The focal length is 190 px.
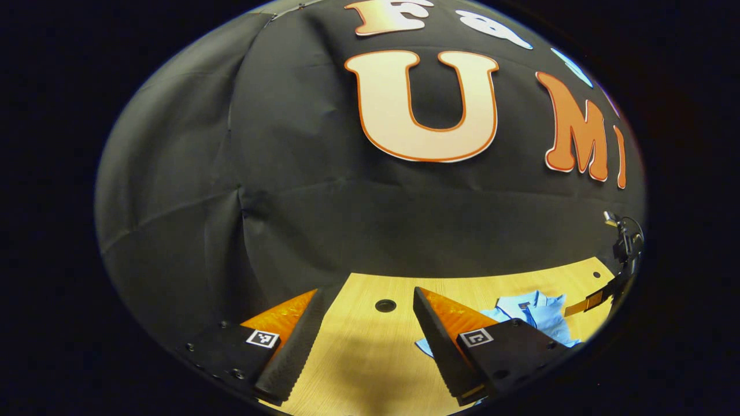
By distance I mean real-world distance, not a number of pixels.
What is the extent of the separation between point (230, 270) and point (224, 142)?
379 millimetres

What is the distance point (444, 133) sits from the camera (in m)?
0.328

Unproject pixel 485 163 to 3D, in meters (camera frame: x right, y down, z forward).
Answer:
(0.248, -0.119, 0.330)

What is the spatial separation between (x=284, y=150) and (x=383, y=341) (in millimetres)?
556

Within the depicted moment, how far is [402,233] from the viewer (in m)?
0.476

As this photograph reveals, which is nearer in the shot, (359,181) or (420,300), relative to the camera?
(420,300)

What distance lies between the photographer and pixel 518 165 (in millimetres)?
302

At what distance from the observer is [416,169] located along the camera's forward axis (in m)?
0.387

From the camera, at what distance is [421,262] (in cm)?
50.7

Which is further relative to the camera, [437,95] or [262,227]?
[262,227]

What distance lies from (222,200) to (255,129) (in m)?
0.213

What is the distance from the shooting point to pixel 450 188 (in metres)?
0.384

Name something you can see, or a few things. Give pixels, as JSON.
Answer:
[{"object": "shirt", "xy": [537, 315]}]

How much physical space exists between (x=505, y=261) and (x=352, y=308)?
47.1 centimetres

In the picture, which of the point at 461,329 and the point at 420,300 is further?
the point at 420,300

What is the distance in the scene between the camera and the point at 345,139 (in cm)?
40.8

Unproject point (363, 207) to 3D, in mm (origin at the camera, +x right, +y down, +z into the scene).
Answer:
(-19, -13, 472)

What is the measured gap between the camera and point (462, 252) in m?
0.453
